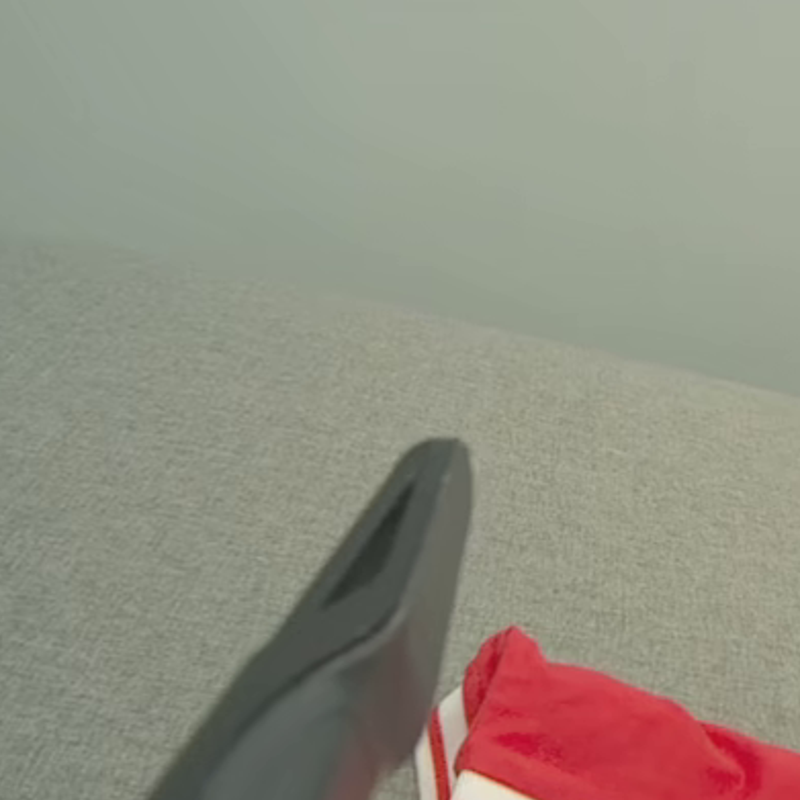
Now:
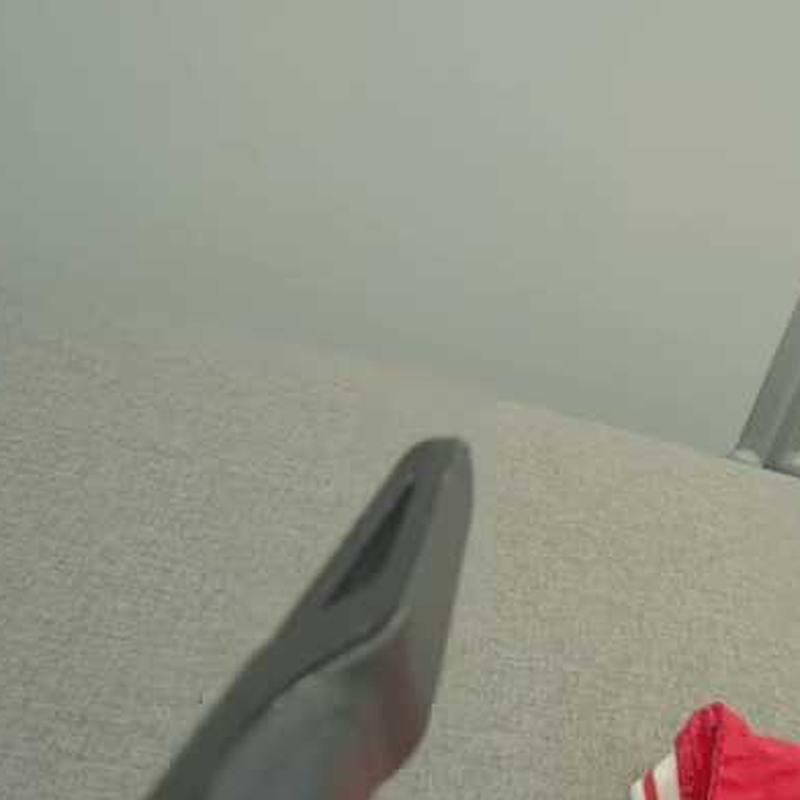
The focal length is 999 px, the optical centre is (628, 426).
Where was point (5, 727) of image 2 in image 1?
[189, 709]
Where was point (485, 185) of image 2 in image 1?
[595, 140]
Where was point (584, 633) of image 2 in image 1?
[740, 600]
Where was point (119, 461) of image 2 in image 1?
[271, 439]
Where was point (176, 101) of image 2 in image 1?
[287, 73]
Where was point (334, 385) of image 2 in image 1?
[467, 353]
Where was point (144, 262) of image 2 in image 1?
[263, 237]
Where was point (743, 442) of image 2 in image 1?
out of view
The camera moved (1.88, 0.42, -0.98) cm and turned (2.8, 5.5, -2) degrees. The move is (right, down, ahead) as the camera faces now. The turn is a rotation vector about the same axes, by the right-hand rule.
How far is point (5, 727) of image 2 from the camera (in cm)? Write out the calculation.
Same point in image 1: (189, 709)
Lens distortion: too large to triangulate
Depth by eye ≈ 24.5 cm
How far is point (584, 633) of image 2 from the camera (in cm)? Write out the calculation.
Same point in image 1: (740, 600)
Lens distortion: small
With the camera's turn undone = (740, 600) rotated by (-2.8, -5.5, 2) degrees = (637, 652)
Shift in x = 637 − 584 = 53 px
Pixels from centre = 637 − 628 = 9 px
Depth = (focal length × move right − pixels from centre × move ahead) ÷ shift = (999 × 1.88 − 9 × (-0.98)) ÷ 53 = (1878.12 − (-8.82)) ÷ 53 = 1886.94 ÷ 53 = 35.6 cm
